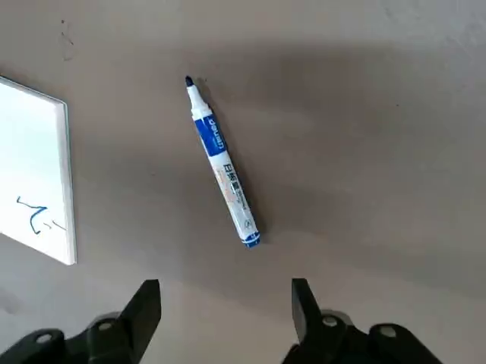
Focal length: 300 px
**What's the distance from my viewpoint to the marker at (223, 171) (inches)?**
Roughly 8.4 in

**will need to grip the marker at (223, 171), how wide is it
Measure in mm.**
Roughly 15 mm

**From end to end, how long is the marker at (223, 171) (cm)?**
Roughly 13.6 cm

